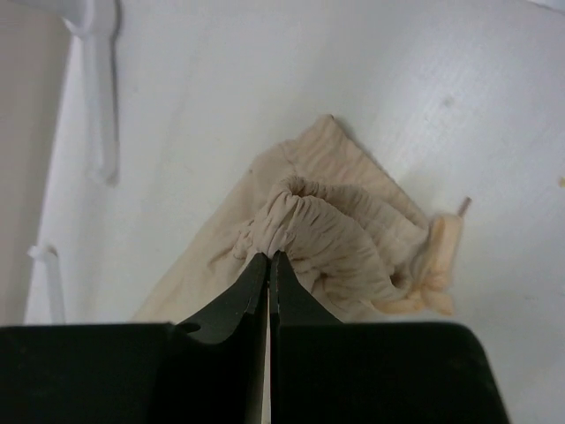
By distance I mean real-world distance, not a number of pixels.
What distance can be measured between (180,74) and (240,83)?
77 mm

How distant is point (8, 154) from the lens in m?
0.47

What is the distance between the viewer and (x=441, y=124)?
228mm

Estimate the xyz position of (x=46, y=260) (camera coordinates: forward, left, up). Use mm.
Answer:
(513, 354, -68)

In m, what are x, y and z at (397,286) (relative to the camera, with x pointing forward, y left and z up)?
(0.244, -0.079, -0.050)

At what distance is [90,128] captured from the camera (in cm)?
39.7

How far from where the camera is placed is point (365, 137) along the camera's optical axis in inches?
10.06

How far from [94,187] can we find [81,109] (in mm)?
99

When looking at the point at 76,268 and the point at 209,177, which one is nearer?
the point at 209,177

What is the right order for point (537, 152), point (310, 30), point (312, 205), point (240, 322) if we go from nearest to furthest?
1. point (240, 322)
2. point (312, 205)
3. point (537, 152)
4. point (310, 30)

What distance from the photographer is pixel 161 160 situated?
37.4 centimetres

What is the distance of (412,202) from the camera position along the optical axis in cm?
23.9

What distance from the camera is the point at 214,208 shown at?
1.129 feet

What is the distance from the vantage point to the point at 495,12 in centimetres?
20.4

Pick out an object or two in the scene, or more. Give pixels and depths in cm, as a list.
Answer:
- trousers (343, 238): 20.2 cm

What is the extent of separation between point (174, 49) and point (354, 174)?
229 mm

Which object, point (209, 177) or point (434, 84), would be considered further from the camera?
point (209, 177)

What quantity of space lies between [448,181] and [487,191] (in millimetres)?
24
